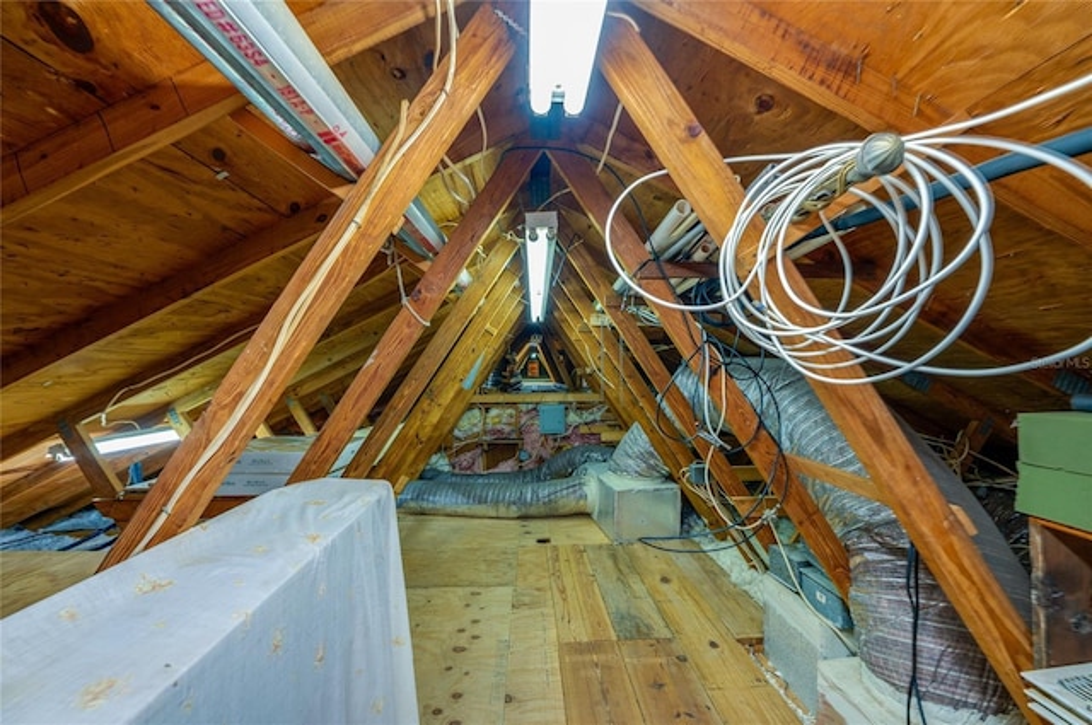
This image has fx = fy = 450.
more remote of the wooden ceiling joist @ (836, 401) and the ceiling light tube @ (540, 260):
the ceiling light tube
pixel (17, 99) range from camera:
38 inches
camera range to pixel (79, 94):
39 inches
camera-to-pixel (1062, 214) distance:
41 inches
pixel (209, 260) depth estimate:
66 inches
